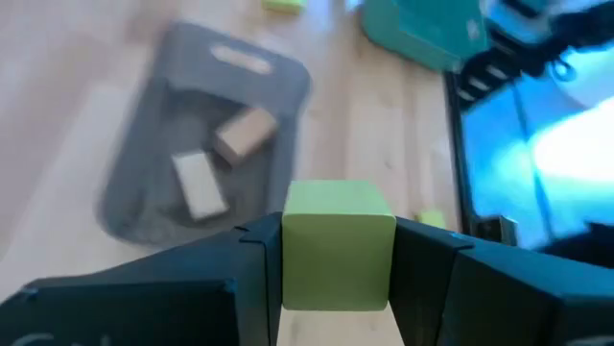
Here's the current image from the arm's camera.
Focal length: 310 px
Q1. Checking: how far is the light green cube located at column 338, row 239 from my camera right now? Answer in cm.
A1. 8.8

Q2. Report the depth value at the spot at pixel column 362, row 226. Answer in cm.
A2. 8.9

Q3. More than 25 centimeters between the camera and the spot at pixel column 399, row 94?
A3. Yes

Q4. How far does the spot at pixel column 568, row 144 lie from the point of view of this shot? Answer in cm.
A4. 69.7

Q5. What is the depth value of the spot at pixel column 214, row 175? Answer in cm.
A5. 29.5

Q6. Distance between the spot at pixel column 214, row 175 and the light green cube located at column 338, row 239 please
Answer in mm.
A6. 230

